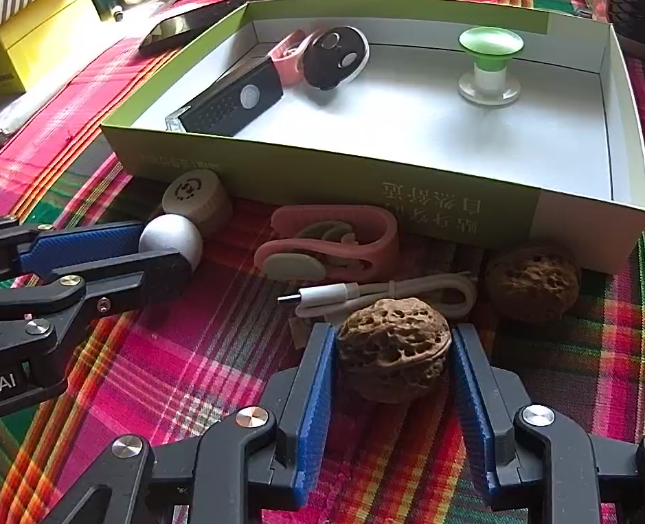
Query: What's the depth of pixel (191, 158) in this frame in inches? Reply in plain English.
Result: Measured from the camera, pixel (191, 158) is 6.7 inches away.
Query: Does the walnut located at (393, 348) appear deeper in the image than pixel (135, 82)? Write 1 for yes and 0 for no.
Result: 0
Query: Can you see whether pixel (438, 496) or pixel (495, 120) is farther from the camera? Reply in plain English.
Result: Of pixel (438, 496) and pixel (495, 120), the one farther from the camera is pixel (495, 120).
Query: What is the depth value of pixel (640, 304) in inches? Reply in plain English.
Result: The distance between the lens and pixel (640, 304) is 4.5 inches.
